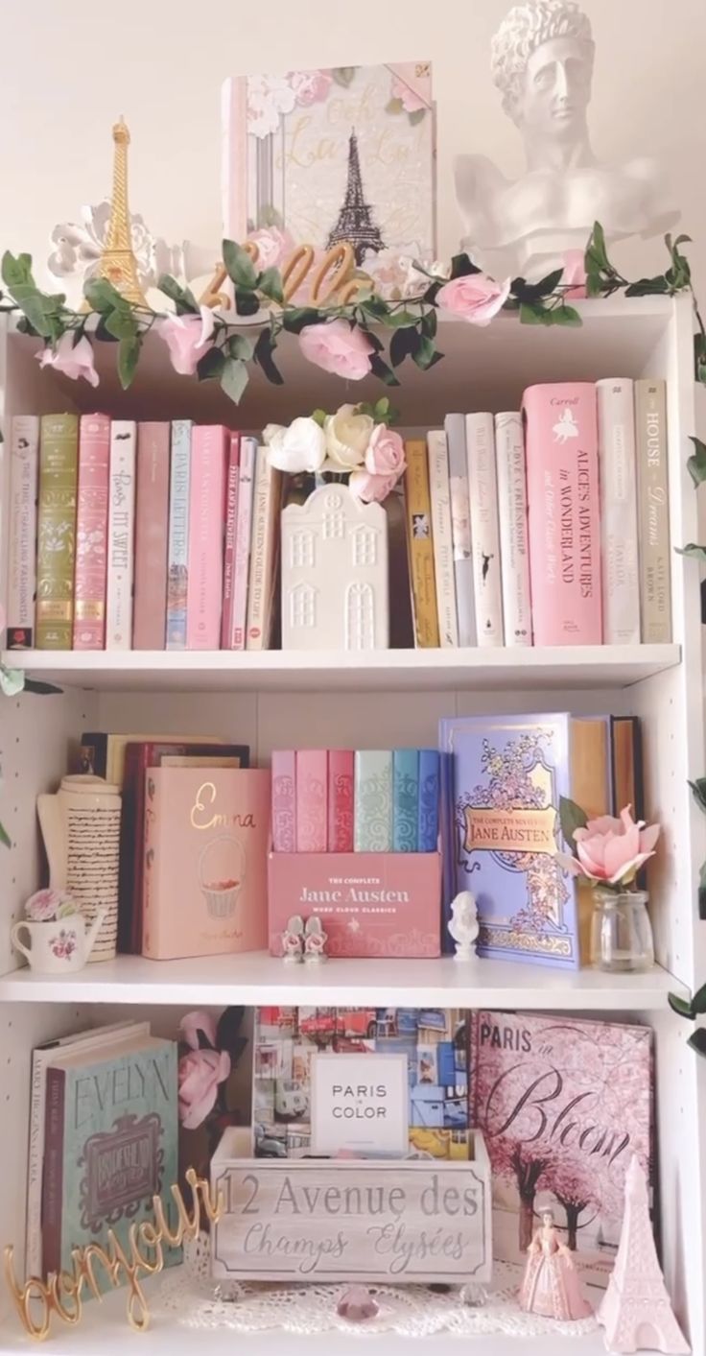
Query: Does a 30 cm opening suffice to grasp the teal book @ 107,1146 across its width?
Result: yes
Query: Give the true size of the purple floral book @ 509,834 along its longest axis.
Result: 23 cm
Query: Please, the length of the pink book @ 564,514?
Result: 23 cm
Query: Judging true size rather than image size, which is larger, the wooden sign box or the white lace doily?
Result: the white lace doily
